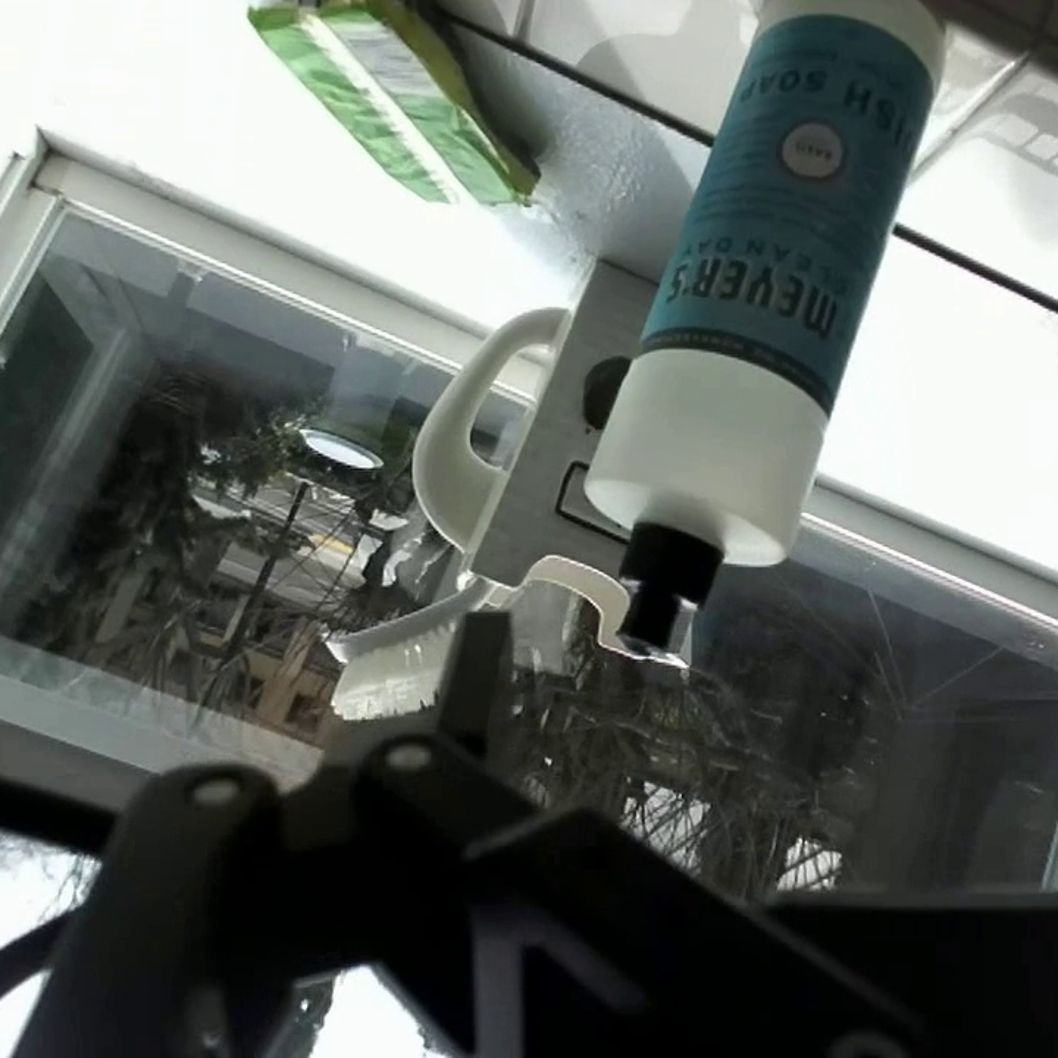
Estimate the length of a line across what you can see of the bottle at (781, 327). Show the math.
Real size ≈ 6.0 cm
Edges: (661, 287), (850, 350)
Size in the image = √((850 - 661)² + (350 - 287)²) = 199 px
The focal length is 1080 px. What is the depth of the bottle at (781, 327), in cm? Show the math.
Depth = focal length × real size / size in the image = 1080 × 6.0 / 199 = 32.6 cm
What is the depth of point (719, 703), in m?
0.85
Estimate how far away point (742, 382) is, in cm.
30.7
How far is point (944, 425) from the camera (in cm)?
60.1
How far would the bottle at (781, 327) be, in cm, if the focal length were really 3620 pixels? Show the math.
Depth = focal length × real size / size in the image = 3620 × 6.0 / 199 = 109.1 cm
